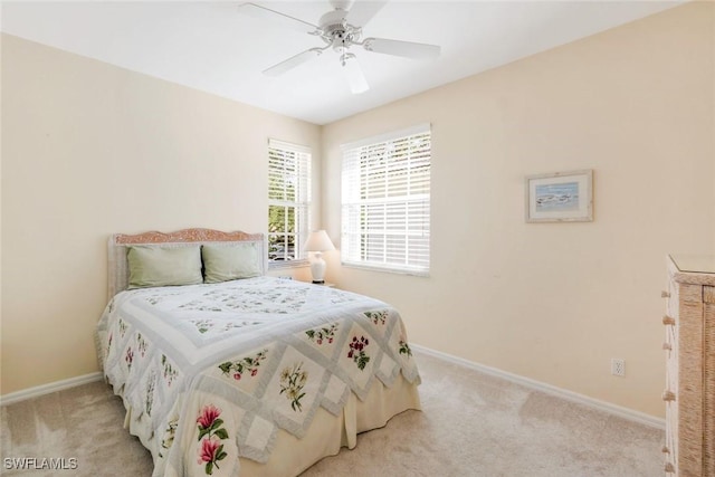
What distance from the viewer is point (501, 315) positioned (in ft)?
9.29

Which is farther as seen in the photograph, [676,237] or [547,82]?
[547,82]

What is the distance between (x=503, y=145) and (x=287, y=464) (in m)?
2.72

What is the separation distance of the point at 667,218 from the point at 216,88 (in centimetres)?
381

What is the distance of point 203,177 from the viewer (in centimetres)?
341

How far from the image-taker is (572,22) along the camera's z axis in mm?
2230

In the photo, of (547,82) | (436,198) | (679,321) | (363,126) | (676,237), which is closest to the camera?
(679,321)

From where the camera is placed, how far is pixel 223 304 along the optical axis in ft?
7.33

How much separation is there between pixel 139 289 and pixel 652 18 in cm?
412

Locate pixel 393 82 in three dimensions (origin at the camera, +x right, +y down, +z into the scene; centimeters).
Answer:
(34, -148, 316)

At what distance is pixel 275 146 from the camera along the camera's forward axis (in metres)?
4.03

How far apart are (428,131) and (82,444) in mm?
3489

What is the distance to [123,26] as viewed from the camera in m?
2.30

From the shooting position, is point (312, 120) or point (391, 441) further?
point (312, 120)

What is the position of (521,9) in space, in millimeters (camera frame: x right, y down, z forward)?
(1033, -1445, 2104)

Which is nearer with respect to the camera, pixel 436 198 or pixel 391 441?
pixel 391 441

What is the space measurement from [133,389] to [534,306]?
9.22 feet

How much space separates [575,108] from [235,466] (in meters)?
2.99

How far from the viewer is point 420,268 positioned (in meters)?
3.46

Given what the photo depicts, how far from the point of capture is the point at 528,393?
8.32 ft

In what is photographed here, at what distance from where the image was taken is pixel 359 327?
2.03 meters

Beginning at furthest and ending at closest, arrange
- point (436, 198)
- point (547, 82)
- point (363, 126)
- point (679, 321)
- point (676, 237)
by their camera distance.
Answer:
point (363, 126) → point (436, 198) → point (547, 82) → point (676, 237) → point (679, 321)

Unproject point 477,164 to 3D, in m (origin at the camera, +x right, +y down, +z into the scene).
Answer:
(1.08, -0.66, 2.99)
